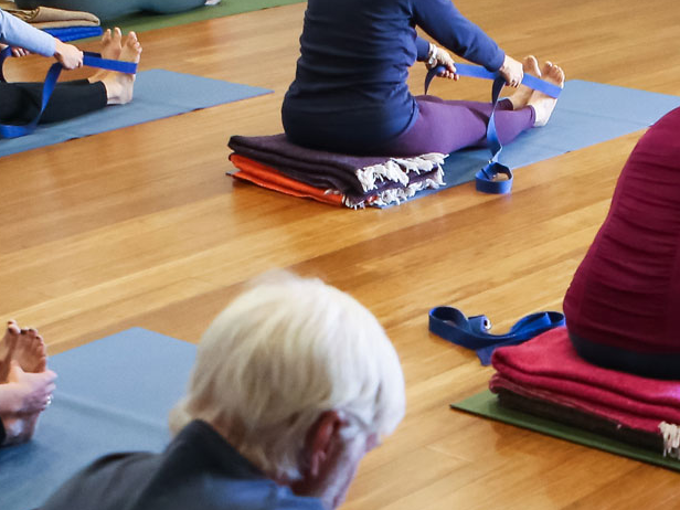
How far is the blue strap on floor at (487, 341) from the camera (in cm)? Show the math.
Edge pixels: (428, 317), (564, 324)
True size: about 28.7 cm
Size in the image = sqrt((564 - 428)^2 + (324 - 317)^2) = 136 px
Focal length: about 1590 px
Distance = focal length * true size / size in the image = 1590 * 28.7 / 136 = 335.5 cm
